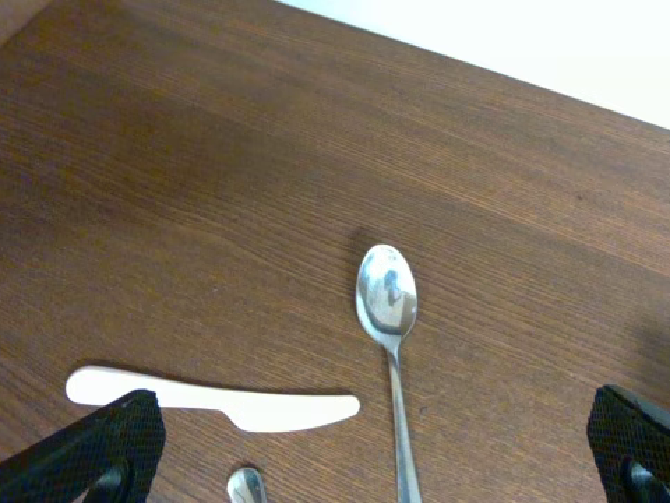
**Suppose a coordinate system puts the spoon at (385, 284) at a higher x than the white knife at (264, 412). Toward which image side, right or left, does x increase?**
Right

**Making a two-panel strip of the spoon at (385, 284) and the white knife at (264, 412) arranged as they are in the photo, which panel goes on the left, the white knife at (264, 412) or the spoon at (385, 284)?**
The white knife

